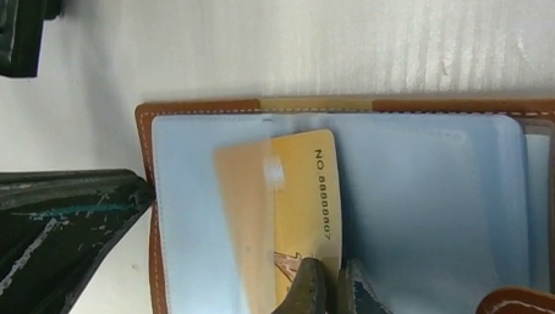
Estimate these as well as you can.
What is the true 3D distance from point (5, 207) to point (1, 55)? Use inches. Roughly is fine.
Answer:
Around 2 inches.
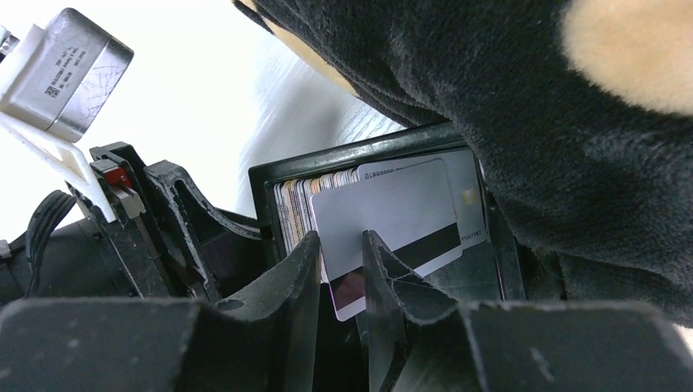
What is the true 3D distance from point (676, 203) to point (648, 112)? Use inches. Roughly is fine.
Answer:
Around 1 inch.
